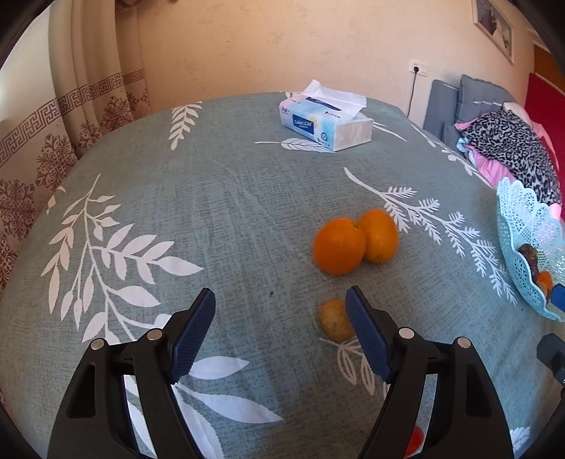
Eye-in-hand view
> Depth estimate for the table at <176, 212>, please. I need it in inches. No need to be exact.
Somewhere near 8 in.
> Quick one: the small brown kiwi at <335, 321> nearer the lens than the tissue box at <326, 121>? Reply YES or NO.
YES
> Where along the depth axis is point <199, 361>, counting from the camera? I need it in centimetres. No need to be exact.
Around 11 cm.
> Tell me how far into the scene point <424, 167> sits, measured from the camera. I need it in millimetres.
Point <424, 167> sits about 268 mm away.
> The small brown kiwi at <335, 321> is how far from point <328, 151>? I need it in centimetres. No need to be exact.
Estimated: 23 cm.
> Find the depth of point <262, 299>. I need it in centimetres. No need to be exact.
Depth: 15 cm.
